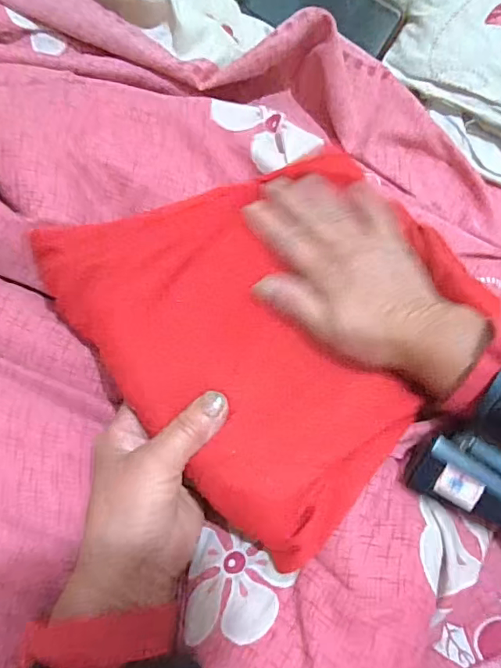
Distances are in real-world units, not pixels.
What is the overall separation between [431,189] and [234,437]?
279 mm

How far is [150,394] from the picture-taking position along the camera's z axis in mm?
278

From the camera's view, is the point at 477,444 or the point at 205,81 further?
the point at 205,81

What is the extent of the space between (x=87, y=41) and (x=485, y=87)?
32.8 centimetres

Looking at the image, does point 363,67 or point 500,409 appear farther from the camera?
point 363,67

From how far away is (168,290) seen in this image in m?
0.303

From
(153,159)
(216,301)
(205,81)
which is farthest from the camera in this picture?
(205,81)

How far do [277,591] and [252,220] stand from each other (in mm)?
224

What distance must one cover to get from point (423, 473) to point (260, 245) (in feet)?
0.576

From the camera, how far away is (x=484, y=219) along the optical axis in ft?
1.353

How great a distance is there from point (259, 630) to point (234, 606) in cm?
1.7

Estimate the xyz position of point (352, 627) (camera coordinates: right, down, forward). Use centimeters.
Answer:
(4.9, 13.9, 23.3)

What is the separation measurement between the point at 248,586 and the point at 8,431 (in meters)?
0.157

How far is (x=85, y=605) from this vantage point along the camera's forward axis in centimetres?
23.9

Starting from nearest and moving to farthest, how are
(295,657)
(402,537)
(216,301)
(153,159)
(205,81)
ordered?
(295,657) → (402,537) → (216,301) → (153,159) → (205,81)

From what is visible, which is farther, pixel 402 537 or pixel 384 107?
pixel 384 107

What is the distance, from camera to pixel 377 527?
0.263 metres

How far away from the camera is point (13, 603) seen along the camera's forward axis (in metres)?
0.257

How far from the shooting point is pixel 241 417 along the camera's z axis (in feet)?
0.924

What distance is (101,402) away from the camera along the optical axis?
31.8 centimetres

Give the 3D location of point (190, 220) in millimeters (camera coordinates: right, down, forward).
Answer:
(-38, -73, 326)

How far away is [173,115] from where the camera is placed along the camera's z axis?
0.354 metres

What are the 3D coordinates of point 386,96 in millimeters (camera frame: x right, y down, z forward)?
(119, -208, 424)
